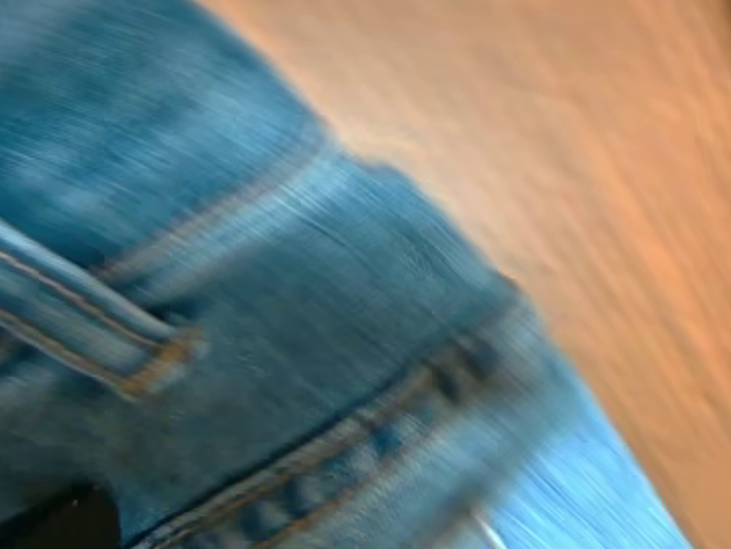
(1) Depth estimate for the surface at [277, 244], please. Roughly is fine.
Solution: About 11cm
(2) How much distance lies between the surface at [265, 416] and the surface at [211, 105], point to point? Roughly is fine.
Solution: About 5cm
(3) Please report the distance between the lens and the surface at [580, 277]. Roughly is fine.
Solution: About 14cm
(4) Need the closer of the surface at [676, 427] and the surface at [211, 105] to the camera.
Solution: The surface at [211, 105]
(5) quick q: the surface at [265, 416] under 30cm from the cam? Yes or no?
Solution: Yes
(6) Measure how far the surface at [107, 400] and the surface at [676, 427] are from each other. Roughly is fine.
Solution: About 14cm
